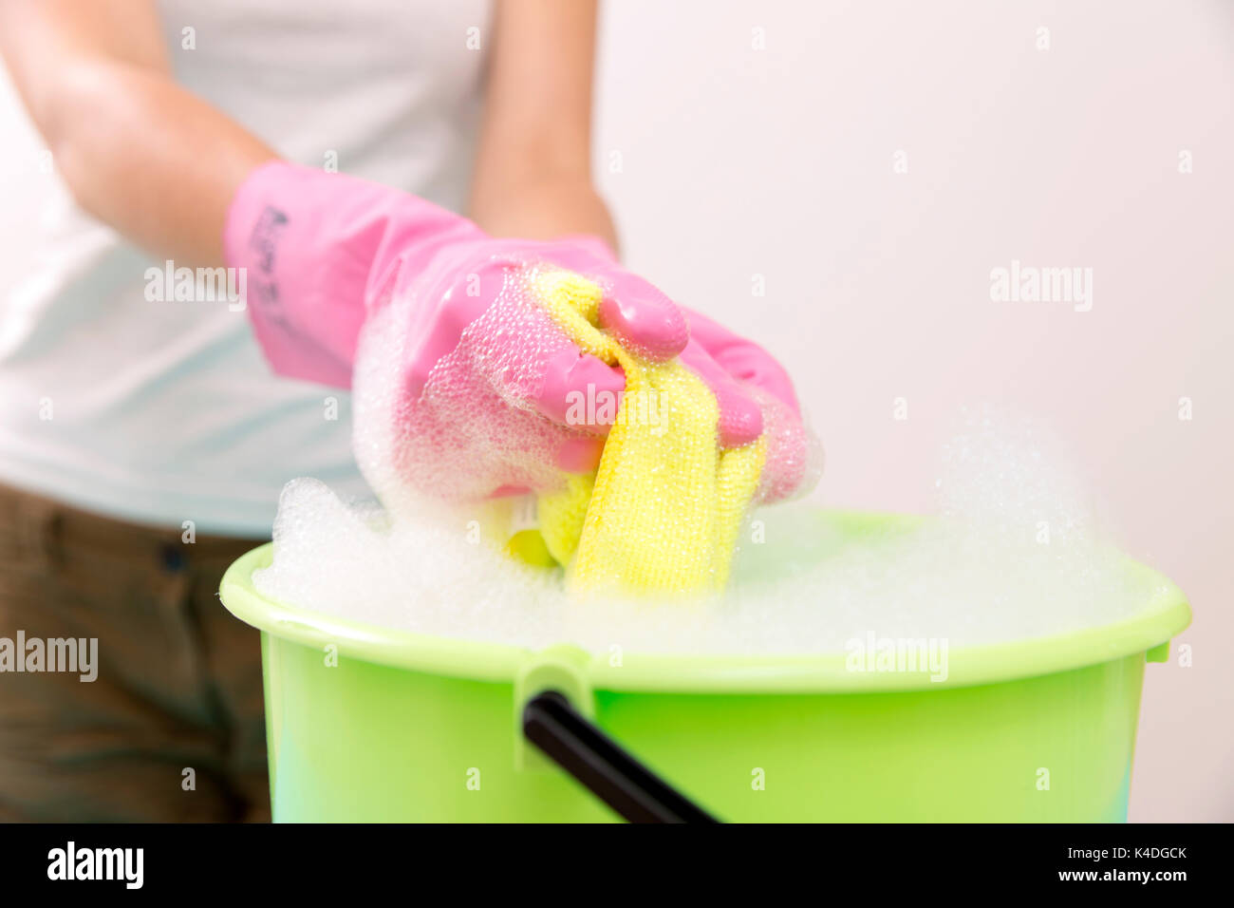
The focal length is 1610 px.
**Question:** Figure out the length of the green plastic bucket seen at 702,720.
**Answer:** 26.6 cm

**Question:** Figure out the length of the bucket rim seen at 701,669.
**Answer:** 28.2 cm

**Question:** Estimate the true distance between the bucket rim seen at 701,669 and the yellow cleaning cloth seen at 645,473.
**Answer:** 10.2 cm

